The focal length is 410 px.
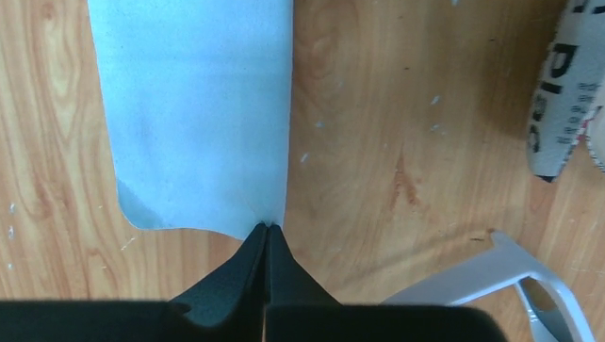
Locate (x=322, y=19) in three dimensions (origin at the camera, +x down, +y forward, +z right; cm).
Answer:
(-5.2, 14.1, 0.7)

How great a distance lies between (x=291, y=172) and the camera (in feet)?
0.529

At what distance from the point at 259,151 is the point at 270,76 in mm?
26

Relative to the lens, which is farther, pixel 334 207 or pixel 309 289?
pixel 334 207

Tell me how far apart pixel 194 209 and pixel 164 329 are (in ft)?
0.394

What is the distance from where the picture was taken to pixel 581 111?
0.367ft

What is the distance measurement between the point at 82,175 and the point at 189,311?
0.106 m

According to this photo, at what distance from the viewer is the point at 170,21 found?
12.9cm

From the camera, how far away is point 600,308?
212mm

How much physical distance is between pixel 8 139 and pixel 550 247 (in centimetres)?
23.4

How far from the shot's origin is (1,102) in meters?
0.136

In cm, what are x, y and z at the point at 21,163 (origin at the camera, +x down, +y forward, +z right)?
(-0.3, 14.5, -10.5)

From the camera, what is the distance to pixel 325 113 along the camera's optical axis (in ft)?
0.506

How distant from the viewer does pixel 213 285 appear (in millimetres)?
86

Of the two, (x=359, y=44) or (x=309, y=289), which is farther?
(x=359, y=44)

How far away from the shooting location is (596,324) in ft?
0.710

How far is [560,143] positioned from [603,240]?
0.112 m

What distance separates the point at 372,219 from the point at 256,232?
0.205 ft

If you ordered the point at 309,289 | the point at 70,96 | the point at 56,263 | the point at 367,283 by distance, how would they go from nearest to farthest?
the point at 309,289 → the point at 70,96 → the point at 56,263 → the point at 367,283

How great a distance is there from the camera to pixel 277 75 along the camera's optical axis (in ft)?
0.439

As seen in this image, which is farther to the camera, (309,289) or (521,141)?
(521,141)

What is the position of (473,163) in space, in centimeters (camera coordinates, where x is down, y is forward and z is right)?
(-0.3, 17.1, 7.0)

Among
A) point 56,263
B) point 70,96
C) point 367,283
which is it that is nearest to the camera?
point 70,96
